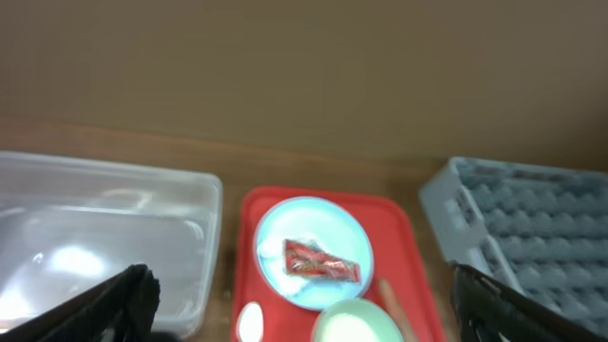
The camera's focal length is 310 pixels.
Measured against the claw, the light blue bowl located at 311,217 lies right.
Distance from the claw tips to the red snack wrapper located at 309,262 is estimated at 355 mm.
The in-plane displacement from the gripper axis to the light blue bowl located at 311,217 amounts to 11 mm to the right and 226 mm down.
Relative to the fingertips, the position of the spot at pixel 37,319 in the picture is lower.
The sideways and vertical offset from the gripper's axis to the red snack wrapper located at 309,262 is 7 mm to the right and 236 mm down.
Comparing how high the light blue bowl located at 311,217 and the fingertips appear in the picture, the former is higher.
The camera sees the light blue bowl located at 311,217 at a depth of 522 mm.
